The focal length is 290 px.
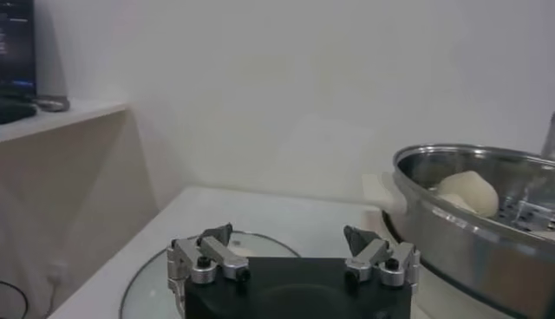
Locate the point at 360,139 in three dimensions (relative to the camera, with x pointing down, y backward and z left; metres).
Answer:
(-0.049, -0.667, -0.191)

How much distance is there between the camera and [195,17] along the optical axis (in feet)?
2.090

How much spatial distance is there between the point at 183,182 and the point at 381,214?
0.572m

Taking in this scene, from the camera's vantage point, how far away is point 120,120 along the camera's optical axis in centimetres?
75.1

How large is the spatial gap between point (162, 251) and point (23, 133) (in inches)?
12.51

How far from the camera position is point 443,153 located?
0.414 m

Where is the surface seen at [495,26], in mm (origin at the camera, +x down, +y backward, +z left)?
(-259, -546, -419)

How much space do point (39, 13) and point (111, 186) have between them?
18.36 inches

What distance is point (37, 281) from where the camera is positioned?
101.7 cm

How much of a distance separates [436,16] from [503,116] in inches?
9.81

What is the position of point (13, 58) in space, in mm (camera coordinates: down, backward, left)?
(-251, -695, 651)

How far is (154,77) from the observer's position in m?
0.698

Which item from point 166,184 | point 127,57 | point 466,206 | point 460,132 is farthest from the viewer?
point 166,184

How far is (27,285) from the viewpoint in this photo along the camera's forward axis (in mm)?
1033

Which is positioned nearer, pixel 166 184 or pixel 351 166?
pixel 351 166

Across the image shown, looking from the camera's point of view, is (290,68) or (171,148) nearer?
(290,68)

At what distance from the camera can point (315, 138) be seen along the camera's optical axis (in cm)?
68.2

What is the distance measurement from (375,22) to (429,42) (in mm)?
117

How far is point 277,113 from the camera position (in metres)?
0.678

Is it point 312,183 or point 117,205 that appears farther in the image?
point 117,205

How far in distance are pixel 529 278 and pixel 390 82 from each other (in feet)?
1.589

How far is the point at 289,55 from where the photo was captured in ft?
2.074

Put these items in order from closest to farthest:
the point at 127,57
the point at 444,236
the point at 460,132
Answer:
the point at 444,236 → the point at 460,132 → the point at 127,57
